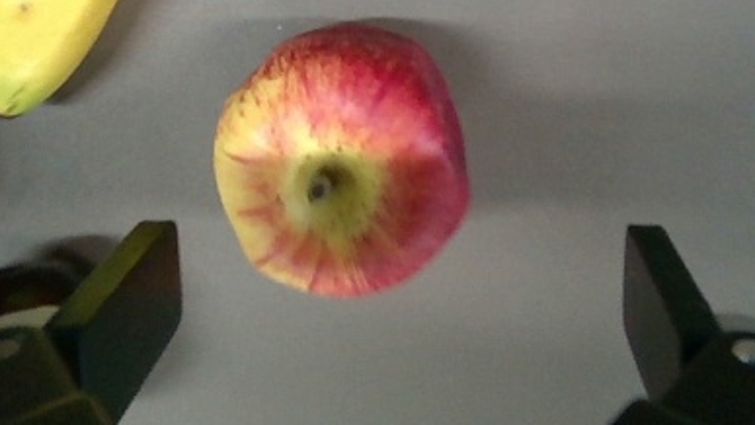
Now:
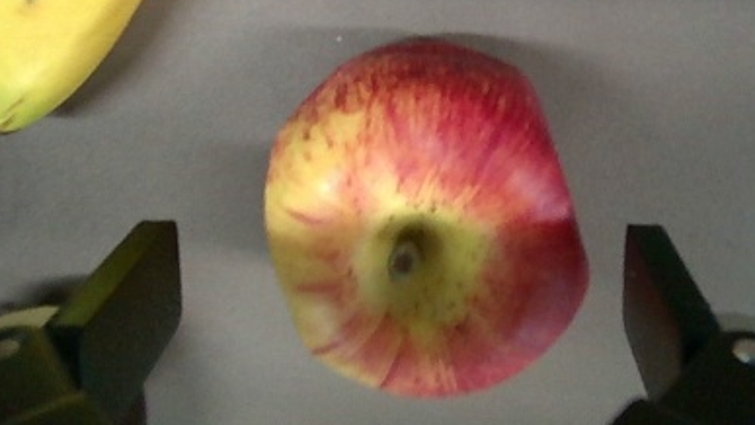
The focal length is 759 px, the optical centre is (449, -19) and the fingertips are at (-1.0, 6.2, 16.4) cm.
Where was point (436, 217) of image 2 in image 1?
[343, 154]
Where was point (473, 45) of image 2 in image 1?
[383, 26]
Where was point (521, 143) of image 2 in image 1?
[403, 94]
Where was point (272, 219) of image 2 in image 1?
[218, 163]
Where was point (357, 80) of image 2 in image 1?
[280, 55]
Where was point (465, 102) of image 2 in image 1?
[359, 66]
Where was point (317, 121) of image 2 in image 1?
[250, 87]
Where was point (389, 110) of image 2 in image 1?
[302, 74]
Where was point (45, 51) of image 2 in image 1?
[39, 48]
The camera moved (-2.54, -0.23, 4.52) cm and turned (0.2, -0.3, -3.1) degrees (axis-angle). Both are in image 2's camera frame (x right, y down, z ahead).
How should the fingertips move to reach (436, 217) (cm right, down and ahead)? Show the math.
In image 1: (343, 154)
Lens distortion: small
Without the rotation = (343, 154) rotated by (-0.2, 0.3, 3.1) degrees = (338, 151)
Parallax in x = 338 − 436 = -98 px
Pixels from centre = 338 − 449 = -111 px
Depth = (focal length × move right − pixels from centre × move ahead) ÷ parallax = (759 × (-2.54) − (-111) × 4.52) ÷ (-98) = (-1927.86 − (-501.72)) ÷ (-98) = -1426.14 ÷ (-98) = 14.6 cm
Right of the camera = (x − centre x) × depth ÷ focal length = (436 − 449) × 14.6 ÷ 759 = -0.3 cm
Down from the camera = (y − centre y) × depth ÷ focal length = (217 − (-19)) × 14.6 ÷ 759 = 4.5 cm
Offset = (right, down, depth) − fingertips = (-0.3, 4.5, 14.6) − (-1.0, 6.2, 16.4) = (0.7, -1.7, -1.8) cm
Between the fingers? maybe
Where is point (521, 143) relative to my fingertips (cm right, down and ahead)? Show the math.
In image 1: (403, 94)
Lens distortion: small
Without the rotation = (403, 94) rotated by (-0.2, 0.3, 3.1) degrees = (401, 94)
Parallax in x = 401 − 521 = -120 px
Pixels from centre = 401 − 449 = -48 px
Depth = (focal length × move right − pixels from centre × move ahead) ÷ parallax = (759 × (-2.54) − (-48) × 4.52) ÷ (-120) = (-1927.86 − (-216.96)) ÷ (-120) = -1710.9 ÷ (-120) = 14.3 cm
Right of the camera = (x − centre x) × depth ÷ focal length = (521 − 449) × 14.3 ÷ 759 = 1.4 cm
Down from the camera = (y − centre y) × depth ÷ focal length = (143 − (-19)) × 14.3 ÷ 759 = 3.1 cm
Offset = (right, down, depth) − fingertips = (1.4, 3.1, 14.3) − (-1.0, 6.2, 16.4) = (2.4, -3.1, -2.1) cm
Between the fingers? no
